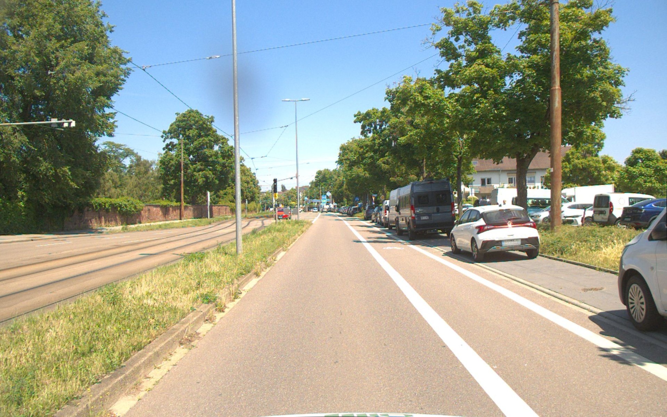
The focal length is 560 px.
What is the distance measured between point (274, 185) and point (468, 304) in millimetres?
36472

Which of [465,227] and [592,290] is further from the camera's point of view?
[465,227]

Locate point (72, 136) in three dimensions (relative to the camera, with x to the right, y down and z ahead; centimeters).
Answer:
(-1680, -413, 3541)

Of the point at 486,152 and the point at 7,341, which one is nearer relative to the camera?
the point at 7,341

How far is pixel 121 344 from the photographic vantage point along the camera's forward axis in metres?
5.73

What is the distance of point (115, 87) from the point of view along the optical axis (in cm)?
3722

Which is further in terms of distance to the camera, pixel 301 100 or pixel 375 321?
pixel 301 100

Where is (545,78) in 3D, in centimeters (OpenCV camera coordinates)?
(686, -400, 1863)

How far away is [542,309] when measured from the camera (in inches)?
337

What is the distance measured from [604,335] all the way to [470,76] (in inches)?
601

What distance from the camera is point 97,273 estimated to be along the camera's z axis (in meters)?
15.0

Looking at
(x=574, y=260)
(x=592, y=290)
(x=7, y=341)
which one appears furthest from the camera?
(x=574, y=260)

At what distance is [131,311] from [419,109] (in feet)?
54.9

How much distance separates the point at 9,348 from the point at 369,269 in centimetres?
953

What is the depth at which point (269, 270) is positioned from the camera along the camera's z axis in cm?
1387

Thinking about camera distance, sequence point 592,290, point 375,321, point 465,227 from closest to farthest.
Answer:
point 375,321 < point 592,290 < point 465,227

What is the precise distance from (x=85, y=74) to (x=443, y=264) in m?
26.4

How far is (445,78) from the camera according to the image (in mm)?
23804

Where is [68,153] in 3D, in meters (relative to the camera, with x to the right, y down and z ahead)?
(-18.87, -3.42, 39.16)

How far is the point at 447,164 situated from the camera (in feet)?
103

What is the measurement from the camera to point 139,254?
21.2 meters

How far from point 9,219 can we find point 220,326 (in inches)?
1321

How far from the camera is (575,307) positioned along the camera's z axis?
28.9 feet
